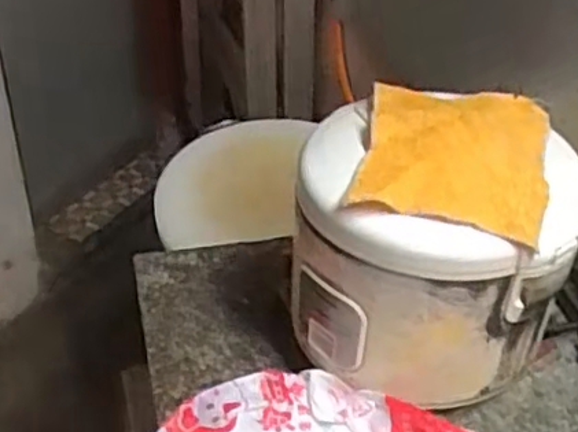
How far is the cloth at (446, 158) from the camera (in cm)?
68.9
